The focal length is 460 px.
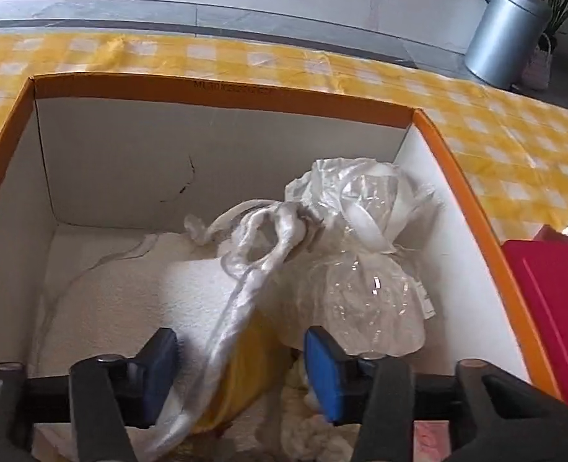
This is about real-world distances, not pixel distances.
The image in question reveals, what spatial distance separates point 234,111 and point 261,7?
1522 mm

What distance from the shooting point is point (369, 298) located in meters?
0.19

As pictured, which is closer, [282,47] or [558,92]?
[282,47]

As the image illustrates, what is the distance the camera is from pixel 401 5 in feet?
5.29

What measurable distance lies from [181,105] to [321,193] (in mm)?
83

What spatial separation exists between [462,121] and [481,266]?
35.9 centimetres

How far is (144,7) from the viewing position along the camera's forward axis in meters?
1.43

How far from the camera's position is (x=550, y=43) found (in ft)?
5.78

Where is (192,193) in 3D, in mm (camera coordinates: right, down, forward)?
(-54, -22, 271)

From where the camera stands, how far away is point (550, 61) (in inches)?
68.04

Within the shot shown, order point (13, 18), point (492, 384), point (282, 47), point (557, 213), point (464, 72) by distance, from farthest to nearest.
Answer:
1. point (464, 72)
2. point (13, 18)
3. point (282, 47)
4. point (557, 213)
5. point (492, 384)

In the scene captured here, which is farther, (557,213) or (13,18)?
(13,18)

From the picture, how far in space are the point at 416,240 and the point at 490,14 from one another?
171.9 cm

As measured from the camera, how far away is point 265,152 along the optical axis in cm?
25.6

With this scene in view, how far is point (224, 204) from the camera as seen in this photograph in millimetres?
281

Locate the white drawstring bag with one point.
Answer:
(219, 285)

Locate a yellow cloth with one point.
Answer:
(241, 372)

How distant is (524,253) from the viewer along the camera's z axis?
18.9cm

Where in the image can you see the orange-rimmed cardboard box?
(219,96)

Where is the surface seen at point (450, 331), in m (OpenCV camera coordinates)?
(0.081, 0.048, 0.212)
